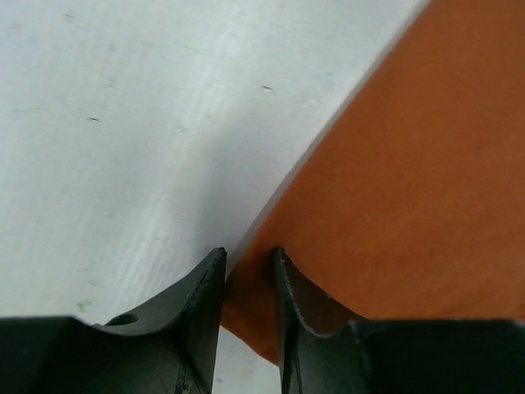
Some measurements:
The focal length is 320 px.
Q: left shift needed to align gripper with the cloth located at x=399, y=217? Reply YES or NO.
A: NO
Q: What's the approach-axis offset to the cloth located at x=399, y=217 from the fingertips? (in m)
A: 0.013m
